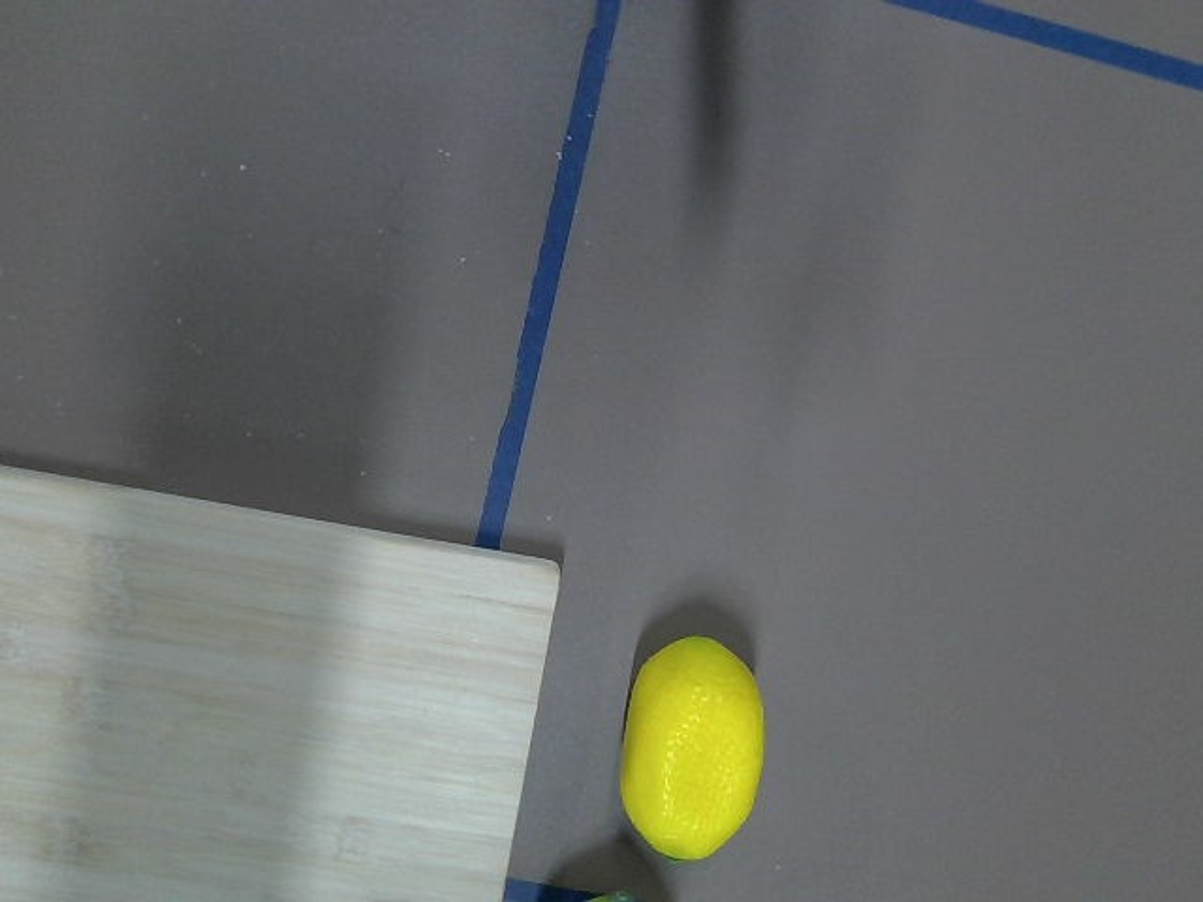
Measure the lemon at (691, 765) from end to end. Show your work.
Actual size ≈ 8.2 cm
Edge pixels: (680, 857), (707, 637)
Size in the image = √((707 − 680)² + (857 − 637)²) = 222 px
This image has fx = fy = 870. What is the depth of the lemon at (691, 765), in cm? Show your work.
Depth = focal length × actual size / size in the image = 870 × 8.2 / 222 = 32.1 cm
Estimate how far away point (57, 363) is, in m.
0.338
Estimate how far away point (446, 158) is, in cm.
34.1
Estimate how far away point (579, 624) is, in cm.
35.8
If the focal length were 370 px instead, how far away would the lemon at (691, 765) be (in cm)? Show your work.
Depth = focal length × actual size / size in the image = 370 × 8.2 / 222 = 13.7 cm
